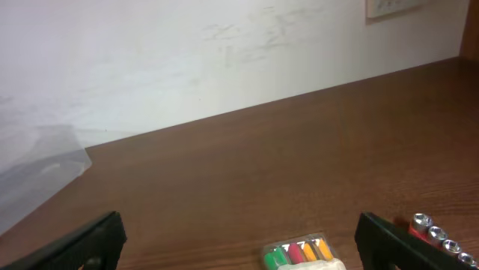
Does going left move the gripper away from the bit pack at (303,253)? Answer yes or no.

yes

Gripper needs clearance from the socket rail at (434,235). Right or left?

left

